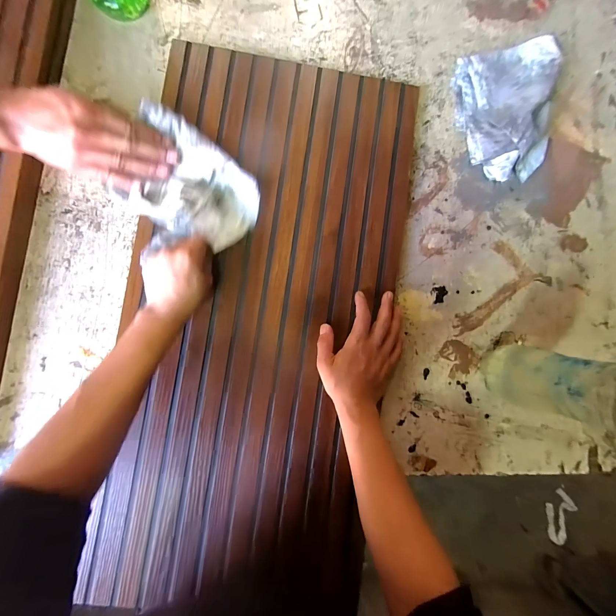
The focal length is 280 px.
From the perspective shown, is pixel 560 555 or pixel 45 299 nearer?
pixel 45 299

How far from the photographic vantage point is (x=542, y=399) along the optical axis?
34.2cm

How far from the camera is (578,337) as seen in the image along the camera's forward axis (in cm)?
44.0

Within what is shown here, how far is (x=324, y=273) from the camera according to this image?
402 millimetres

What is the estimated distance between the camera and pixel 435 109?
17.35 inches

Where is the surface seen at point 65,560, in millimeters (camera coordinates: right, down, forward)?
(-191, 198, 223)

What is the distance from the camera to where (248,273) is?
15.57 inches

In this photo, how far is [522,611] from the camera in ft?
3.961

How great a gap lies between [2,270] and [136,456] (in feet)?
0.972

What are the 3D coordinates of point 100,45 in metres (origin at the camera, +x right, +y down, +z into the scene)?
(-0.309, -0.391, 0.422)

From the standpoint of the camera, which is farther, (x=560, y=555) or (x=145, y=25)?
(x=560, y=555)

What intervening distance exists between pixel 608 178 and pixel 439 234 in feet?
0.965

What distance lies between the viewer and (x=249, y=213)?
39.7 centimetres

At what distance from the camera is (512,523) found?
1.333 meters

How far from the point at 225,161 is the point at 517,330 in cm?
49.4

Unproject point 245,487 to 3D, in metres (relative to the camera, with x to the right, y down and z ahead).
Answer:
(-0.084, 0.240, 0.379)

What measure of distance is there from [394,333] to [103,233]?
0.432 meters

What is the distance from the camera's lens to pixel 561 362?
311mm

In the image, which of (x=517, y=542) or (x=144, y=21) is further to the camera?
(x=517, y=542)

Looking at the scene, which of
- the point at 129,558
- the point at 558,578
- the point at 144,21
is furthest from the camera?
the point at 558,578

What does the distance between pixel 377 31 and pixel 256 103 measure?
0.232 m

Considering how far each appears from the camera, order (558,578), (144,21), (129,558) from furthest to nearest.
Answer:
(558,578) > (144,21) > (129,558)

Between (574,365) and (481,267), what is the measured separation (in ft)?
0.596
